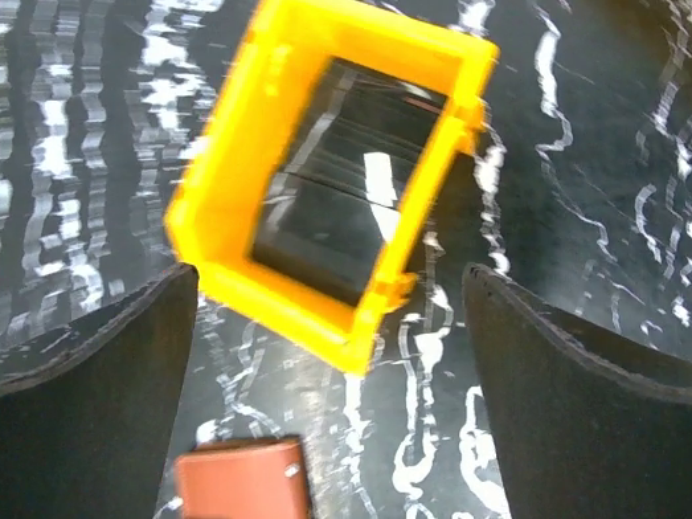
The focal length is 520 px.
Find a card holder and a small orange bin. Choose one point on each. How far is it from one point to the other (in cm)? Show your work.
Card holder: at (248, 481), depth ≈ 31.4 cm
Small orange bin: at (303, 27), depth ≈ 29.0 cm
Difference across the image ≈ 27.0 cm
Depth difference = 31.4 − 29.0 = 2.4 cm
Distance = √(difference across the image² + depth difference²) = √(27.0² + 2.4²) = 27.1 cm
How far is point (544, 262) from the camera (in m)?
0.291
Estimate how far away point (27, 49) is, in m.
0.413
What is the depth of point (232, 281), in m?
0.295
